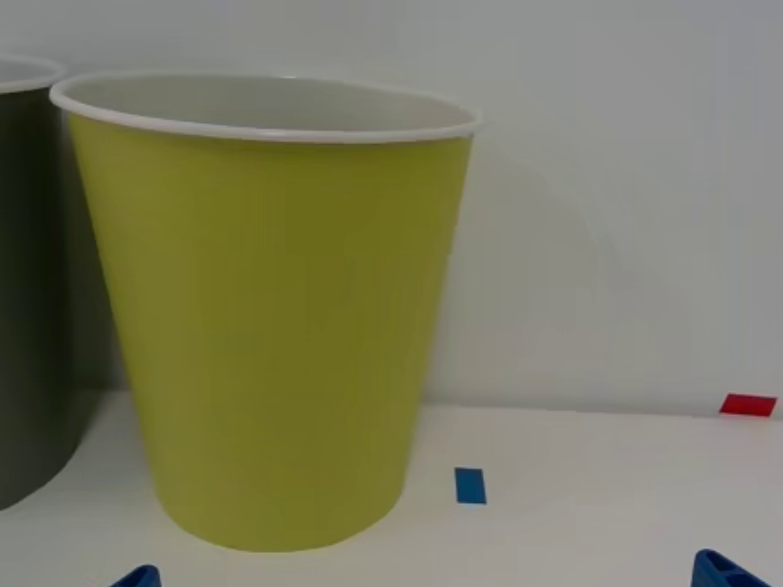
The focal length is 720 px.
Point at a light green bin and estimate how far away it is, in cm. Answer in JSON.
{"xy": [277, 315], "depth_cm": 31.2}
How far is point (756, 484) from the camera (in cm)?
49.7
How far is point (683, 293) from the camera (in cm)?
52.5
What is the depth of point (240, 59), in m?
0.434
